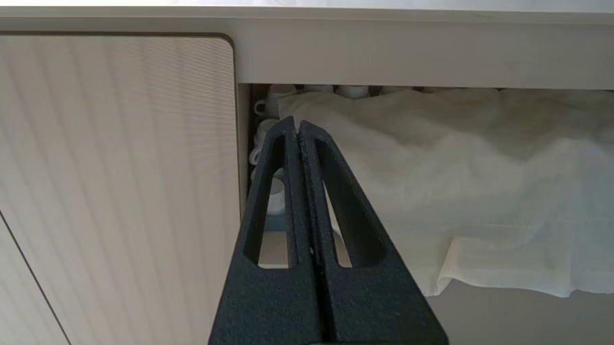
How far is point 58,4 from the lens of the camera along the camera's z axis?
1.615 ft

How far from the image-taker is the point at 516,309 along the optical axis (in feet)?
3.161

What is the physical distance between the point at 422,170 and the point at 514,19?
346 mm

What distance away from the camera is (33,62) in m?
0.527

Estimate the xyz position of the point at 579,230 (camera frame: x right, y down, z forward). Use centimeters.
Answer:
(49.4, 10.4, 87.0)

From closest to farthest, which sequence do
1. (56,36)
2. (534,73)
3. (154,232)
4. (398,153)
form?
(56,36), (534,73), (154,232), (398,153)

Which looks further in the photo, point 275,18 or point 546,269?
point 546,269

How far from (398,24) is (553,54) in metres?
0.204

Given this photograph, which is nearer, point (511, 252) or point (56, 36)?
point (56, 36)

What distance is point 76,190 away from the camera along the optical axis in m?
0.673

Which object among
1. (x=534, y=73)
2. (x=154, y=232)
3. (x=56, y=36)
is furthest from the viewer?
(x=154, y=232)

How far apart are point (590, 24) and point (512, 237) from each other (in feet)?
1.435

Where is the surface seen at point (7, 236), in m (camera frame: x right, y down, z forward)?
(-0.533, 0.115, 0.739)

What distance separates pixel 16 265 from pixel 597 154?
42.77 inches

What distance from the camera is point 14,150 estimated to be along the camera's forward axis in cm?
61.6

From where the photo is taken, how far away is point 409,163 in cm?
83.7

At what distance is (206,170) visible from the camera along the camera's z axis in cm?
65.6

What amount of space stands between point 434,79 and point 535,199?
0.395 meters

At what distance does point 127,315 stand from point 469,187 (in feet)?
2.394

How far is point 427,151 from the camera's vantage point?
0.833 metres

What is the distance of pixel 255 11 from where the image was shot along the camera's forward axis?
1.685 ft

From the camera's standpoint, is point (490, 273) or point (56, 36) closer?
point (56, 36)

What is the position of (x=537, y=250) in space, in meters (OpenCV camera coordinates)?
(0.422, 0.143, 0.874)
